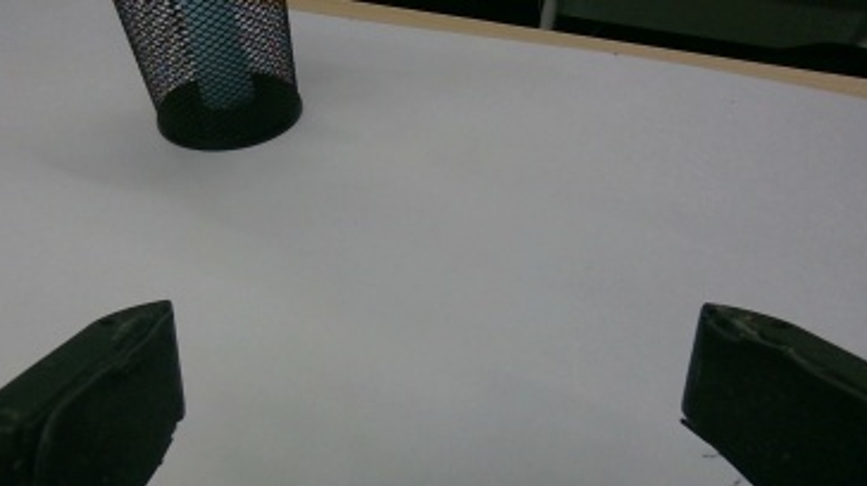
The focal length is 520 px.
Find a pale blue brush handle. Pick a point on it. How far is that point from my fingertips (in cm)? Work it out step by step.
Where the fingertips would meet: pixel (425, 315), depth ≈ 11.2 cm
Pale blue brush handle: pixel (222, 77), depth ≈ 25.0 cm
Forward = object depth − fingertip depth = 25.0 − 11.2 = 13.8 cm
Right of the fingertips ≈ -8.7 cm
Down from the fingertips ≈ -10.7 cm
Distance = √(forward² + right² + down²) = √(13.8² + (-8.7)² + (-10.7)²) = 19.5 cm
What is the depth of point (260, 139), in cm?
27.8
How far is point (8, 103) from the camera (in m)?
0.316
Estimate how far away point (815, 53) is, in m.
0.882
